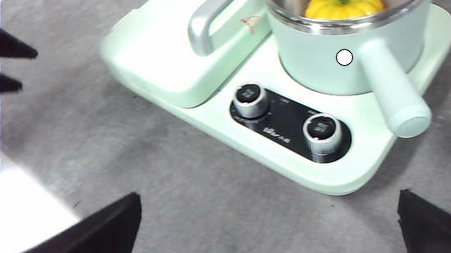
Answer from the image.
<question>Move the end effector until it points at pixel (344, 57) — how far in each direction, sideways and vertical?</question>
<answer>0.065 metres right and 0.001 metres up to line up with pixel (344, 57).</answer>
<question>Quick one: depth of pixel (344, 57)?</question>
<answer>0.325 metres.</answer>
